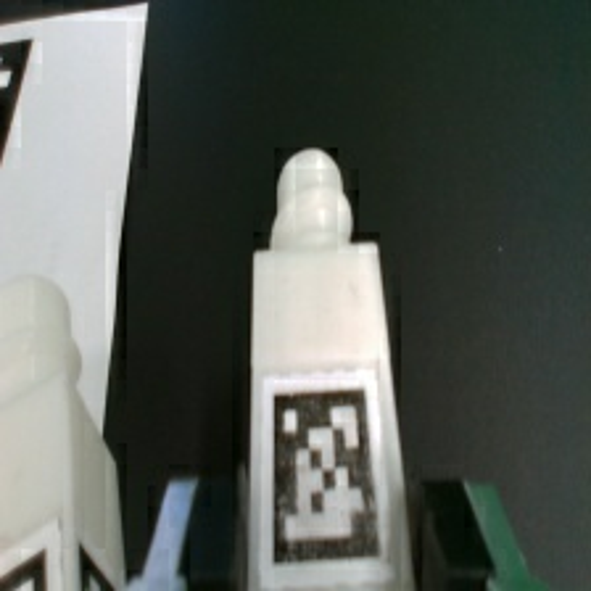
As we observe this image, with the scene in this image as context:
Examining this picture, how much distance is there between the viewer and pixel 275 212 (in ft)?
0.496

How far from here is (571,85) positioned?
172mm

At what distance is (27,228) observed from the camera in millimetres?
151

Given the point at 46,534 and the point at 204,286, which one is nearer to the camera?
the point at 46,534

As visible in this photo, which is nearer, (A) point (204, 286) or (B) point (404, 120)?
(A) point (204, 286)

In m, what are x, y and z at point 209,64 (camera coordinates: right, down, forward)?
(-0.039, -0.056, 0.183)

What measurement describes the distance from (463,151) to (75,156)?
150mm

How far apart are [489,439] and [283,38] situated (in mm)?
128

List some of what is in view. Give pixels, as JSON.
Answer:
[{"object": "leg", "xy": [323, 344]}]

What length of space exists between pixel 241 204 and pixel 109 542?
0.077 meters

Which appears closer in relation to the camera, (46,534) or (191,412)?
(46,534)

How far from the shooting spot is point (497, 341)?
0.427 feet

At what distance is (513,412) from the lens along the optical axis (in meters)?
0.121

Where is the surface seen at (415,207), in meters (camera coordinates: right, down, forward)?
(0.042, -0.017, 0.151)

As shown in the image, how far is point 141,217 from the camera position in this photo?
0.498 feet

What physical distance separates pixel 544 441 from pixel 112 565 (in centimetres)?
11.7

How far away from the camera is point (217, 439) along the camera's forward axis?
12.1cm

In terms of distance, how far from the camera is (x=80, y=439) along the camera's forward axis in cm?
9.7
